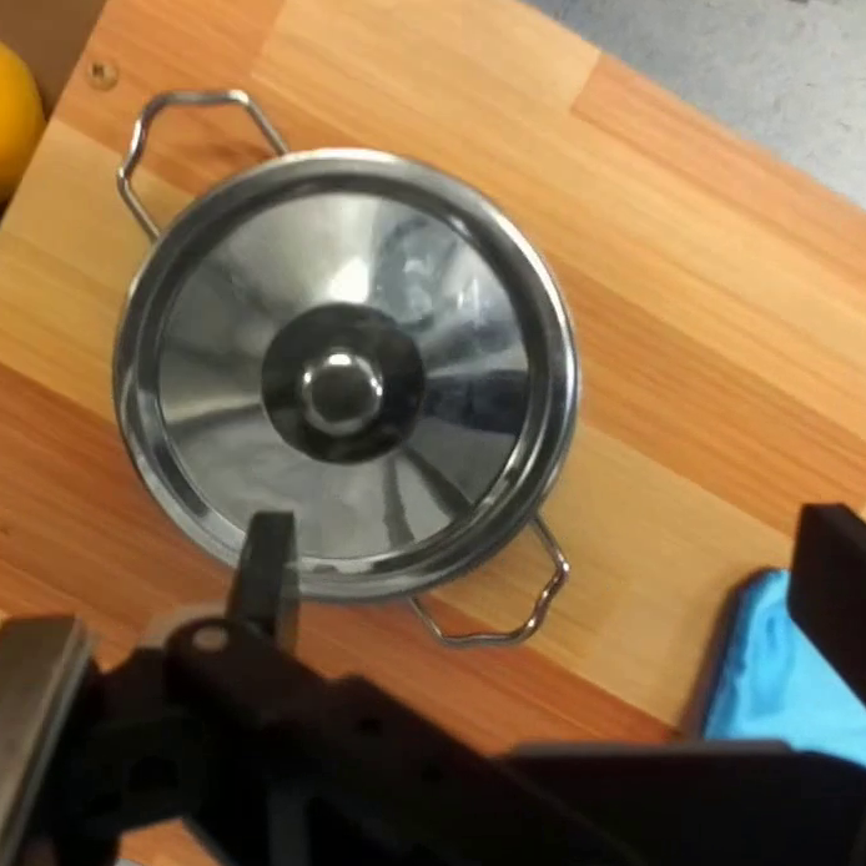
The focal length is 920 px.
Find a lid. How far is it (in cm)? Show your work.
Location: (348, 366)
Edge pixels: (132, 286), (561, 459)
Apparent size = sqrt((561 - 132)**2 + (459 - 286)**2) = 463 px
Real size ~ 10.1 cm
Depth = focal length * real size / apparent size = 920 * 10.1 / 463 = 20.1 cm
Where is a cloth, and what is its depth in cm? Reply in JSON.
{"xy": [781, 696], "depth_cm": 24.5}
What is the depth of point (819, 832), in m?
0.080
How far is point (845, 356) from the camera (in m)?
0.235
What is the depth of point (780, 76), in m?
0.767
